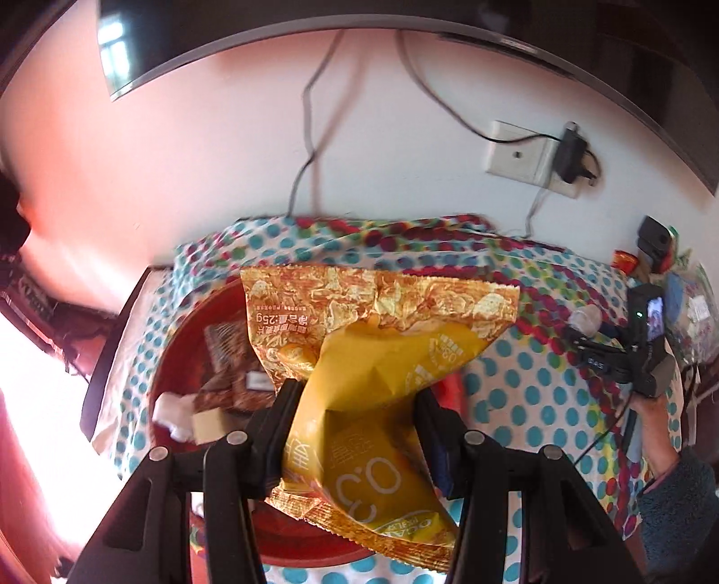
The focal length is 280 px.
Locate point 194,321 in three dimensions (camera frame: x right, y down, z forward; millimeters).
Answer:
(-190, 14, 289)

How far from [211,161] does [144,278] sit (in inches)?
16.24

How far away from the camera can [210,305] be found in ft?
0.992

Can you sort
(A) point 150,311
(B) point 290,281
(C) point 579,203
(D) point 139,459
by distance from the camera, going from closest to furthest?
(B) point 290,281, (D) point 139,459, (C) point 579,203, (A) point 150,311

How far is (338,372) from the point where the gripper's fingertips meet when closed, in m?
0.052

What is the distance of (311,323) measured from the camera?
110 mm

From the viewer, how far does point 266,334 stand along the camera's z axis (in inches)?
4.56

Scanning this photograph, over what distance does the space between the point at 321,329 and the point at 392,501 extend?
0.226 feet

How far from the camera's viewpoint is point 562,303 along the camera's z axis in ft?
1.114

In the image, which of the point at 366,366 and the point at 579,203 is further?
the point at 579,203

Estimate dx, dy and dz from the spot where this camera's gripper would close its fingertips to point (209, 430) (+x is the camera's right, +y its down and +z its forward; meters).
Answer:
(-0.121, 0.066, 0.061)

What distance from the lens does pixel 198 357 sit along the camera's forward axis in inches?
11.57

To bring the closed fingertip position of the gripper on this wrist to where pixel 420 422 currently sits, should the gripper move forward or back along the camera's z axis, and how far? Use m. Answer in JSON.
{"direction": "back", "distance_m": 0.042}

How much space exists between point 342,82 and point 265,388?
0.366 meters

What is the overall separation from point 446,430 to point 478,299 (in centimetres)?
4.5

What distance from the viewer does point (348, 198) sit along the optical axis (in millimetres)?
416

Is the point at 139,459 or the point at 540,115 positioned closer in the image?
the point at 139,459

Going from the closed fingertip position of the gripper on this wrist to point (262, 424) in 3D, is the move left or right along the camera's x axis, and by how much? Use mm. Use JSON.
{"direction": "left", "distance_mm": 29}

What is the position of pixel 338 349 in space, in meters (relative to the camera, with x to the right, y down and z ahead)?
(-0.005, 0.013, 0.088)

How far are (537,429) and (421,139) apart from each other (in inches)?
15.43

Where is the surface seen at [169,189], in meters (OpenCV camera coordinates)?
(-0.365, -0.236, 0.416)

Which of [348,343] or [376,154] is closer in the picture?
[348,343]

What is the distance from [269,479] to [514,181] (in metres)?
0.450

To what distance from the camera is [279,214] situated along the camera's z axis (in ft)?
1.494

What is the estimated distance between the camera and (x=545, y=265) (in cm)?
38.5

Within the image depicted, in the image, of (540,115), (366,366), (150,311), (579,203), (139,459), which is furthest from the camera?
(150,311)

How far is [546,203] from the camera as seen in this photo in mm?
347
